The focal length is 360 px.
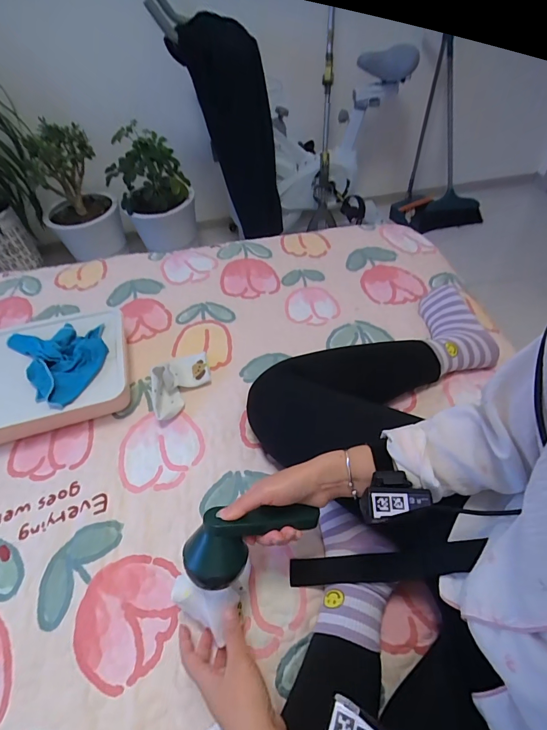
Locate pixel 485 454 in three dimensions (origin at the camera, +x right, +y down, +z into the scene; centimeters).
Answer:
(22.6, 9.5, 38.4)

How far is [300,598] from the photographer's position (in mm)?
476

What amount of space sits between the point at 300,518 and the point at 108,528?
0.31 m

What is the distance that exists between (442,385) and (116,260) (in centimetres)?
85.1

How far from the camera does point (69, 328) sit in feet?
2.19

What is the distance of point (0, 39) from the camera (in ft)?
3.66

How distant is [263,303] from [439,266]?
447 millimetres

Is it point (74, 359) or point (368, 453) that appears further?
point (74, 359)

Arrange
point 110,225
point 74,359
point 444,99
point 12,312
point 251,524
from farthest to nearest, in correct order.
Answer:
point 444,99, point 110,225, point 12,312, point 74,359, point 251,524

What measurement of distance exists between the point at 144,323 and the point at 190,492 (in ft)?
1.33

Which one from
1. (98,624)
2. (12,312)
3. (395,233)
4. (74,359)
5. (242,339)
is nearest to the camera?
(98,624)

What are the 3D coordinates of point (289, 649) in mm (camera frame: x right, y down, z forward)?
(20, 350, 445)

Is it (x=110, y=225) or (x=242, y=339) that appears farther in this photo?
(x=110, y=225)

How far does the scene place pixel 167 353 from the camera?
0.75 m

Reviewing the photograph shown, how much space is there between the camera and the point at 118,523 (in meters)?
0.54

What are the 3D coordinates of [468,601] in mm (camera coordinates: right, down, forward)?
(174, 210, 322)

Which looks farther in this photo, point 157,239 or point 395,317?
point 157,239

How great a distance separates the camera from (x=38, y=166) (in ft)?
4.26

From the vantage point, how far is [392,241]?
0.94 meters

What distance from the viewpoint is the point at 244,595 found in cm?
46.9

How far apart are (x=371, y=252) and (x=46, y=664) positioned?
3.149ft

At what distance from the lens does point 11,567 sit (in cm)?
51.1

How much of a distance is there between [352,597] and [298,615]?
0.252ft
